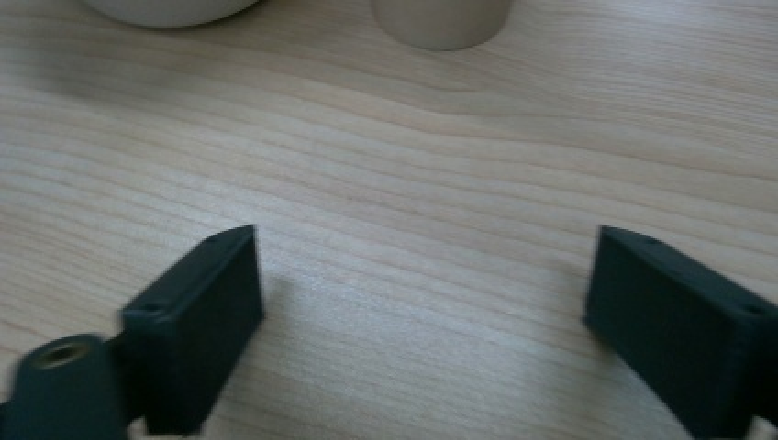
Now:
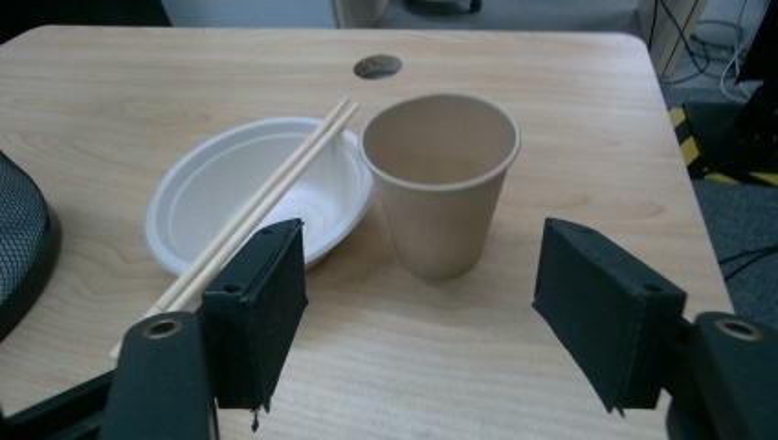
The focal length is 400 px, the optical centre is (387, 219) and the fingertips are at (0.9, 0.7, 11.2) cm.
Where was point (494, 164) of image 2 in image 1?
out of view
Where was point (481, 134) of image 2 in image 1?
out of view
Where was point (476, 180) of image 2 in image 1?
out of view
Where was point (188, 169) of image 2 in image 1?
out of view
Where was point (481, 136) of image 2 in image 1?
out of view
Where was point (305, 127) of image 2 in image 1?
out of view
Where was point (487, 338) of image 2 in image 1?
[502, 134]
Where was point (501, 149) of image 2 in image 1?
out of view
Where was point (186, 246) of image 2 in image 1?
out of view
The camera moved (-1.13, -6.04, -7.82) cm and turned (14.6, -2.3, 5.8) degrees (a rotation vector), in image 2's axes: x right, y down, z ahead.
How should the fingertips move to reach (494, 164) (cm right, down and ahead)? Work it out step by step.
In image 1: out of view, so can't triangulate
Depth: about 21.2 cm
Right of the camera = (x - centre x) * depth / focal length = (494 - 387) * 21.2 / 400 = 5.7 cm
Down from the camera = (y - centre y) * depth / focal length = (164 - 219) * 21.2 / 400 = -2.9 cm
From the fingertips = (right, down, depth) - fingertips = (5.7, -2.9, 21.2) - (0.9, 0.7, 11.2) = (4.8, -3.6, 10.0) cm
Is that point where the fingertips would close? no
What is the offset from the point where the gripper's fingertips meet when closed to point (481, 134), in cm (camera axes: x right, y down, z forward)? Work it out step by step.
In image 1: out of view, so can't triangulate
Depth: about 21.2 cm
Right of the camera = (x - centre x) * depth / focal length = (481 - 387) * 21.2 / 400 = 5.0 cm
Down from the camera = (y - centre y) * depth / focal length = (134 - 219) * 21.2 / 400 = -4.5 cm
From the fingertips = (right, down, depth) - fingertips = (5.0, -4.5, 21.2) - (0.9, 0.7, 11.2) = (4.1, -5.2, 10.0) cm
Is that point where the fingertips would close? no
